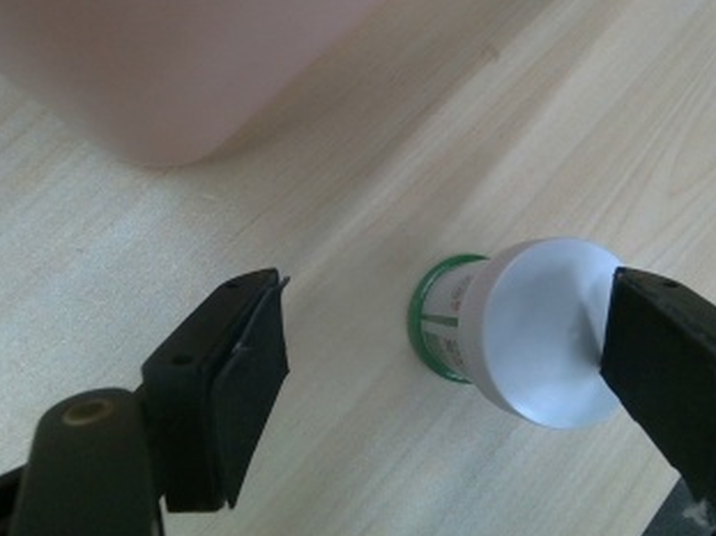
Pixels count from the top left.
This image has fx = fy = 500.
Looking at this photo, what's the depth of the surface at (450,314) in mm? Roughly is fine. Tell me briefly.

It's roughly 123 millimeters from the lens.

how far away is the surface at (272,111) from the camera in this shot
(Unit: mm) Roughly is fine. Tell me briefly.

Its depth is about 147 millimeters.

What's the distance to the surface at (293,502) from the camera position in mm? Roughly is fine. Tell me briefly.

The surface at (293,502) sits about 144 millimeters away.

Is it more than 80 millimeters from the camera to the surface at (164,224)? Write 1 for yes and 0 for no.

1

What is the depth value of the surface at (590,134) in mm? Roughly is fine. Tell me briefly.

Looks like 168 millimeters.

What's the depth to the surface at (652,169) in mm? Roughly is fine. Tell me briefly.

Depth: 173 millimeters.

